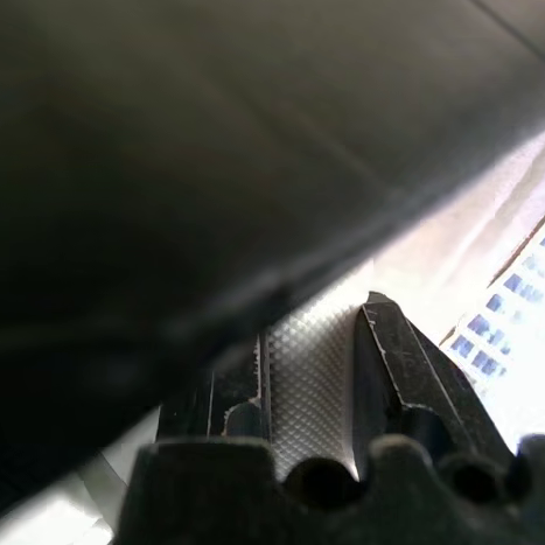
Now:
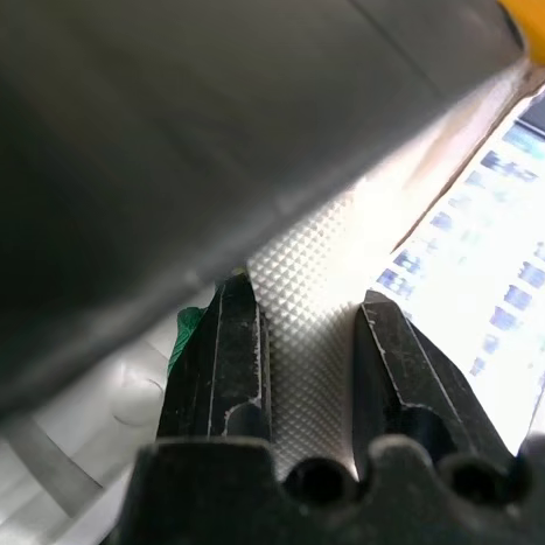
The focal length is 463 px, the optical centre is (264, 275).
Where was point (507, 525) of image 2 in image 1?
on the gripper
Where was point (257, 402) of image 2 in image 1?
on the gripper
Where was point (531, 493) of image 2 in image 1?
on the gripper
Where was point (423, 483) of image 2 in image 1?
on the gripper
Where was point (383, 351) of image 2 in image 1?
on the gripper
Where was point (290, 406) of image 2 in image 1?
moved
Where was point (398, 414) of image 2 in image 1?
on the gripper
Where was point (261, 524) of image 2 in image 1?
on the gripper
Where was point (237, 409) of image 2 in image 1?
on the gripper
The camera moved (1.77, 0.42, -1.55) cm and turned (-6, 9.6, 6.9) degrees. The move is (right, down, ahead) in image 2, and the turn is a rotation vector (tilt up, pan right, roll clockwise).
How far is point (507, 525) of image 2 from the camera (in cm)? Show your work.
Match in image 1: it moves with the camera, so can't triangulate
Depth by eye ≈ 4.8 cm
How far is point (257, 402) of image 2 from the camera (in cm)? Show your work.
Match in image 1: it moves with the camera, so can't triangulate
Depth by eye ≈ 6.2 cm
